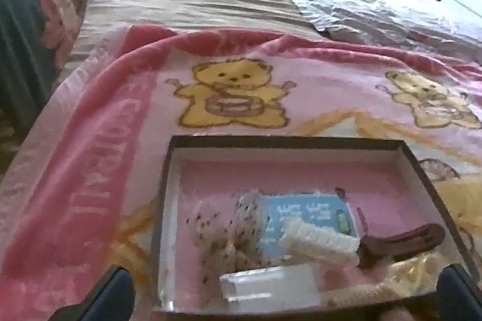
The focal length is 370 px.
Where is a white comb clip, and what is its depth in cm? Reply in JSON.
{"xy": [305, 240], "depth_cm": 33.1}
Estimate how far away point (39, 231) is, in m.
0.33
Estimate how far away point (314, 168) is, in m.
0.47
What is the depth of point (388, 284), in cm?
32.3
